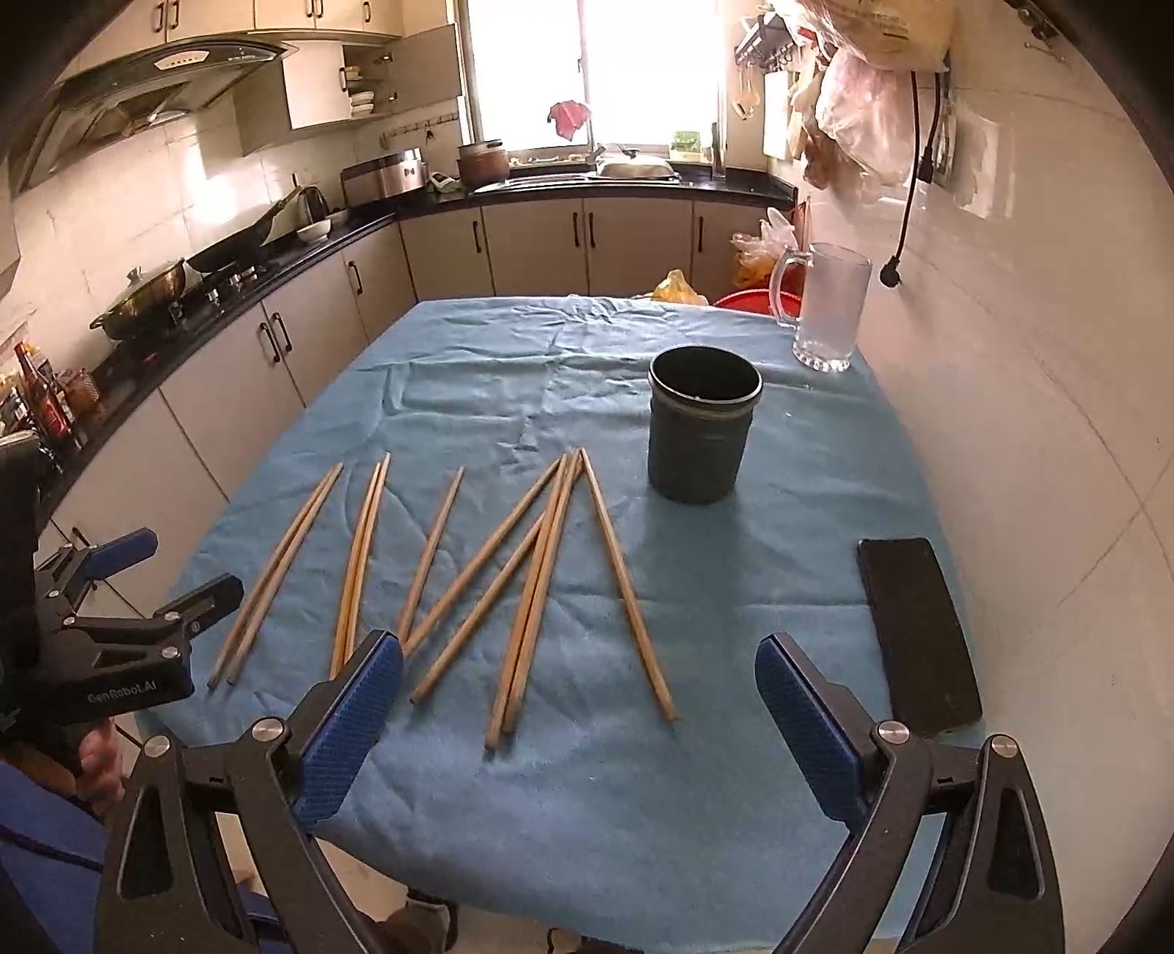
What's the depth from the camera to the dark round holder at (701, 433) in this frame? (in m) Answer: 0.293
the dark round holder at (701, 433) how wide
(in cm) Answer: 7.2
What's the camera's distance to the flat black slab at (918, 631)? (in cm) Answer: 24.3
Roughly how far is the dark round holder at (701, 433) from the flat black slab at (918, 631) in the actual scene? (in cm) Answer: 21.5
